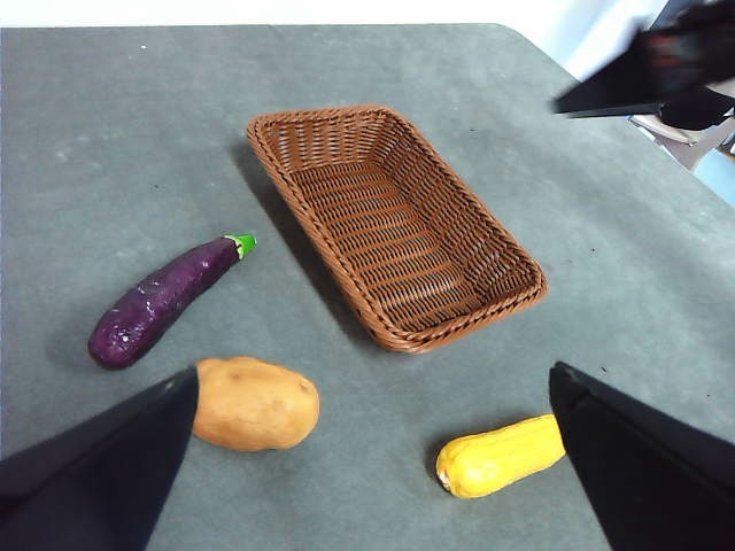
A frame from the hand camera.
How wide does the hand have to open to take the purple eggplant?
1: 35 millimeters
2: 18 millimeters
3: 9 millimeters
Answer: 1
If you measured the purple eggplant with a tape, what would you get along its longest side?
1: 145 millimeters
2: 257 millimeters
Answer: 1
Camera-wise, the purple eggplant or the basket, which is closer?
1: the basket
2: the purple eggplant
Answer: 2
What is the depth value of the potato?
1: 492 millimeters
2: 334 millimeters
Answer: 2
